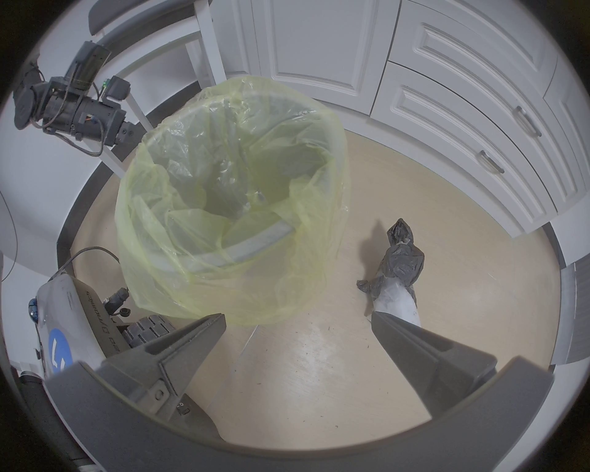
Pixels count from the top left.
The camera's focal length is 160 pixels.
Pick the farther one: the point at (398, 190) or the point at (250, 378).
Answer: The point at (398, 190) is farther.
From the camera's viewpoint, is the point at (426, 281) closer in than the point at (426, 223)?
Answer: yes
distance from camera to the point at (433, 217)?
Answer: It's about 35.9 centimeters away.
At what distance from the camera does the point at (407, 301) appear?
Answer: The depth is 22.2 centimeters.
